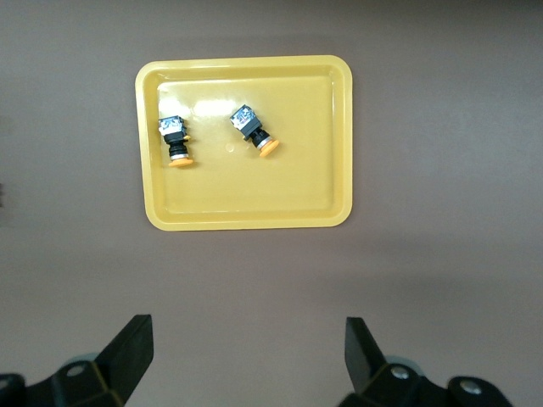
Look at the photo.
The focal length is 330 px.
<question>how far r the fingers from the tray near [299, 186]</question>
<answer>40.1 centimetres</answer>
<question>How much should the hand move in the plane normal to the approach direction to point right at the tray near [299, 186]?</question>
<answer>5.7 centimetres to the right / 4.4 centimetres up</answer>
